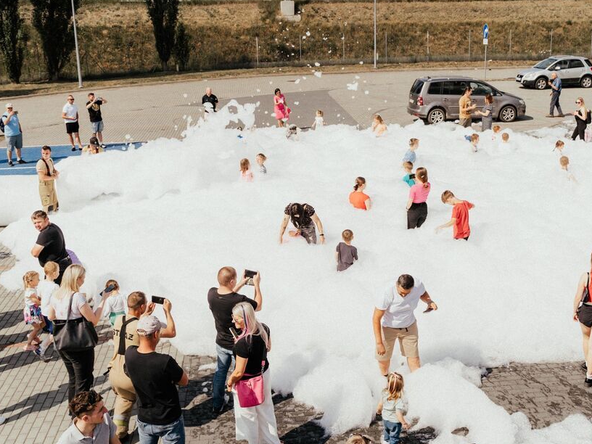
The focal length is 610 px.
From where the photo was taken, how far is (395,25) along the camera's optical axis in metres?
53.5

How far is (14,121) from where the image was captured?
61.5 ft

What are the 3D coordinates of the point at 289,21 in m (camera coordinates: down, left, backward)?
(-17.75, 0.58, -53.84)

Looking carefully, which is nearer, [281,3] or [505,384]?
[505,384]

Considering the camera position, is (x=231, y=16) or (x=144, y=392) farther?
(x=231, y=16)

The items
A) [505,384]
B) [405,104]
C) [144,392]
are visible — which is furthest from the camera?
[405,104]

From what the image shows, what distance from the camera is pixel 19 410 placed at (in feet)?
24.2

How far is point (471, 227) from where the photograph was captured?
1068 centimetres

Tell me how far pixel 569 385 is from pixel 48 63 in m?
44.9

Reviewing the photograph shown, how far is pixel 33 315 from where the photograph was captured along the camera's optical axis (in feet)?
28.6

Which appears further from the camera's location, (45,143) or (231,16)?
(231,16)

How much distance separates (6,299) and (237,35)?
45.4m

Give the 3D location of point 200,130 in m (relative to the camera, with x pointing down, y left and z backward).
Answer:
(-2.33, 2.42, -15.79)

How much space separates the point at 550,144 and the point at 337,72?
2877cm

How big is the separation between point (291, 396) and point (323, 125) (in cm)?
1465

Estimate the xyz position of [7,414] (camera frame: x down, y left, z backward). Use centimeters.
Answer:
(219, 327, -732)

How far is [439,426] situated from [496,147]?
11220 mm

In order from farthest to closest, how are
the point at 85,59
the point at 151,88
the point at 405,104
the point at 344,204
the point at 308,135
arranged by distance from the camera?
1. the point at 85,59
2. the point at 151,88
3. the point at 405,104
4. the point at 308,135
5. the point at 344,204

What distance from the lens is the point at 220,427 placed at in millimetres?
6967

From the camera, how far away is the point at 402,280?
6706 millimetres

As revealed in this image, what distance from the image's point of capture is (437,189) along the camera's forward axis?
12.9m

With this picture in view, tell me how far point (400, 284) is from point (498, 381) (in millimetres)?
2001

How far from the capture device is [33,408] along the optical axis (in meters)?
7.43
